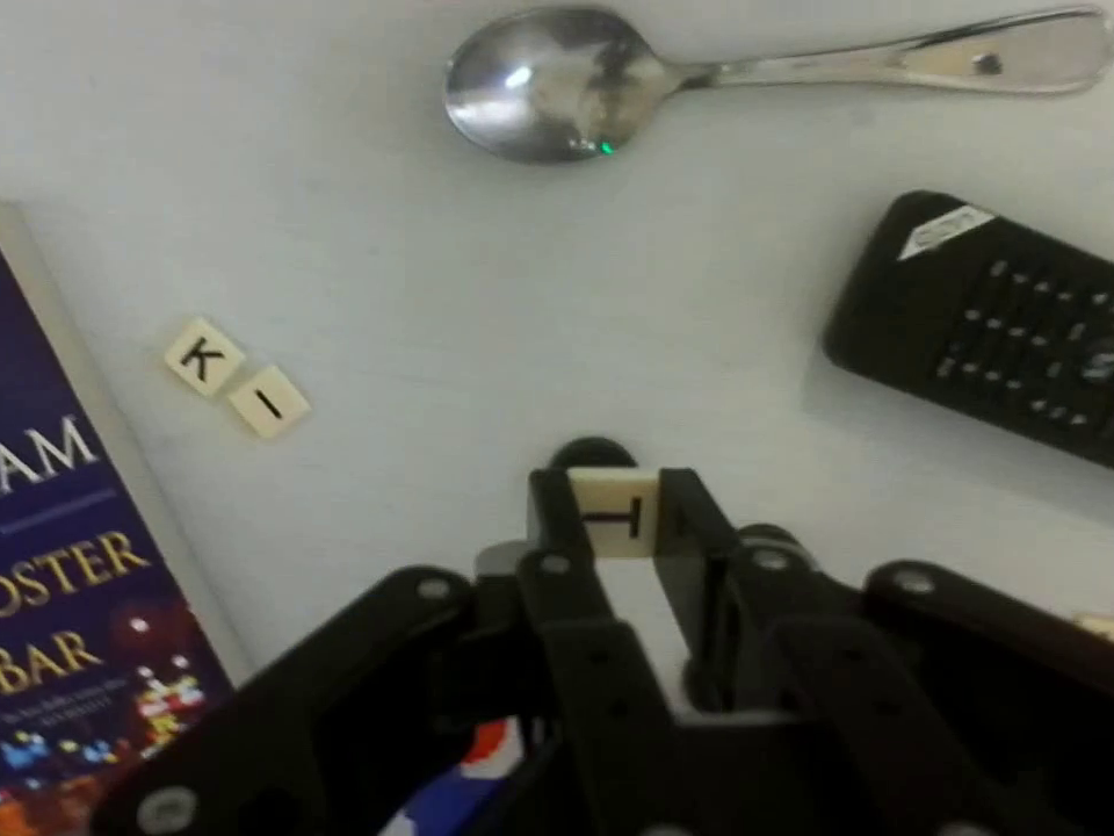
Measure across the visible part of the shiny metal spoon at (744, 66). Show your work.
Physical size ≈ 19.0 cm
Endpoints: (445, 95), (1111, 32)
Apparent size = √((1111 - 445)² + (95 - 32)²) = 669 px
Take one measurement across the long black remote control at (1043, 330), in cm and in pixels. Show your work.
Physical size ≈ 5.4 cm
Endpoints: (1007, 429), (1075, 248)
Apparent size = √((1075 - 1007)² + (429 - 248)²) = 193 px
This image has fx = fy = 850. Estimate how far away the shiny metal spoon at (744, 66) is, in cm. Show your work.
Distance = focal length × physical size / apparent size = 850 × 19.0 / 669 = 24.1 cm
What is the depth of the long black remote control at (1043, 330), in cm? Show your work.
Distance = focal length × physical size / apparent size = 850 × 5.4 / 193 = 23.8 cm
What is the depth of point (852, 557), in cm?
29.3
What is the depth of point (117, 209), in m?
0.250
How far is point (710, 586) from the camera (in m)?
0.137
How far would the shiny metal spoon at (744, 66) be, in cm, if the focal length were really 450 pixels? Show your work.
Distance = focal length × physical size / apparent size = 450 × 19.0 / 669 = 12.8 cm
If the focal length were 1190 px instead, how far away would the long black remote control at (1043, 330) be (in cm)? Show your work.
Distance = focal length × physical size / apparent size = 1190 × 5.4 / 193 = 33.3 cm
